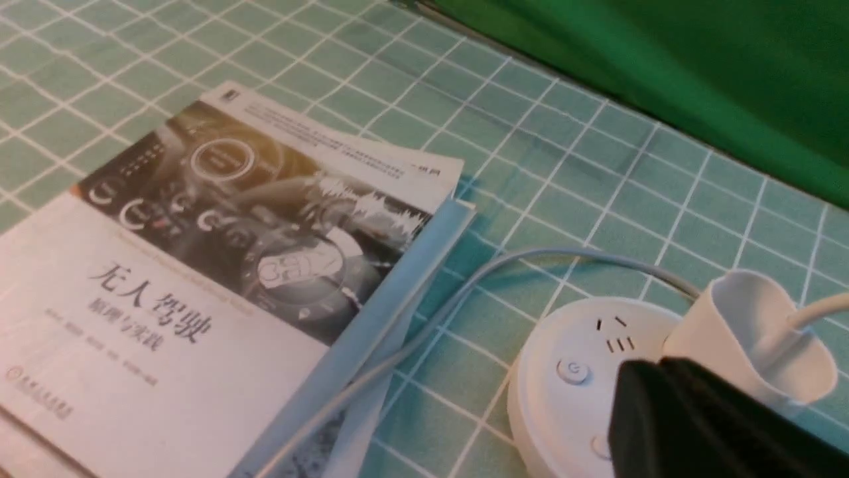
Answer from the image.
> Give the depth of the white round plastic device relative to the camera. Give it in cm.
The depth is 31.2 cm.
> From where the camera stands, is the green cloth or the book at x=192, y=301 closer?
The book is closer.
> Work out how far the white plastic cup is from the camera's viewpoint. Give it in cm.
Looks like 30.3 cm.
